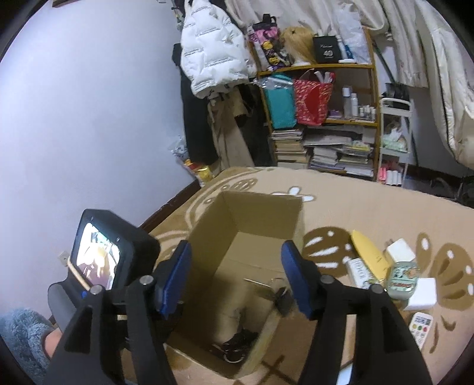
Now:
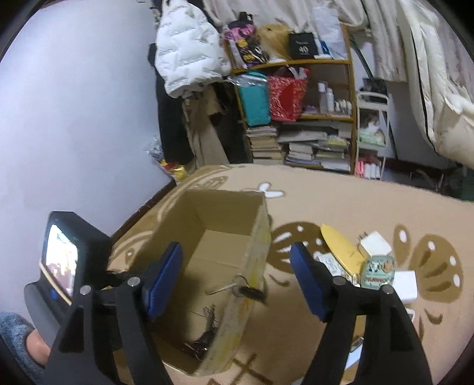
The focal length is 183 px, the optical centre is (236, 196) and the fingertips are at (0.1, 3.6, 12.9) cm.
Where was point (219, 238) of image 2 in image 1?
[252, 240]
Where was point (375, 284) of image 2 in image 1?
[400, 289]
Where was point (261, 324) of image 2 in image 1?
[291, 326]
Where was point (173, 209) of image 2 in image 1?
[209, 210]
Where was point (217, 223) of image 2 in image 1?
[251, 225]
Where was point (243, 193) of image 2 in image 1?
[281, 196]
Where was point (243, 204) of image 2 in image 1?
[280, 207]
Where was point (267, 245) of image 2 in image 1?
[300, 249]
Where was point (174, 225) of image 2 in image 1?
[208, 225]
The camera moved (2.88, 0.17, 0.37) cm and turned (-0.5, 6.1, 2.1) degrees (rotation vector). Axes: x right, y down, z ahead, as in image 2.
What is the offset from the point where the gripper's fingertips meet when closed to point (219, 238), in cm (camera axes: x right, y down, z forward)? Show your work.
In image 1: (252, 240)
Lens distortion: small
With the camera's turn undone = (252, 240) rotated by (0.5, -6.1, -2.1) degrees = (234, 238)
Shift in x = 234 − 219 = 15 px
Pixels from centre = 234 − 236 = -2 px
Depth = (focal length × move right − pixels from centre × move ahead) ÷ shift = (183 × 2.88 − (-2) × 0.37) ÷ 15 = (527.04 − (-0.74)) ÷ 15 = 527.78 ÷ 15 = 35.2 cm
Right of the camera = (x − centre x) × depth ÷ focal length = (219 − 236) × 35.2 ÷ 183 = -3.3 cm
Down from the camera = (y − centre y) × depth ÷ focal length = (238 − 196) × 35.2 ÷ 183 = 8.1 cm
From the fingertips = (right, down, depth) − fingertips = (-3.3, 8.1, 35.2) − (0.1, 3.6, 12.9) = (-3.4, 4.5, 22.3) cm
Between the fingers? no
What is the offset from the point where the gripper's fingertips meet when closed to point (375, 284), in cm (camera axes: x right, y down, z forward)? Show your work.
In image 1: (400, 289)
Lens distortion: too large to triangulate
Depth ≈ 17.2 cm
Right of the camera ≈ 18.8 cm
Down from the camera ≈ 11.9 cm
From the fingertips = (right, down, depth) − fingertips = (18.8, 11.9, 17.2) − (0.1, 3.6, 12.9) = (18.7, 8.3, 4.3) cm
Between the fingers? no
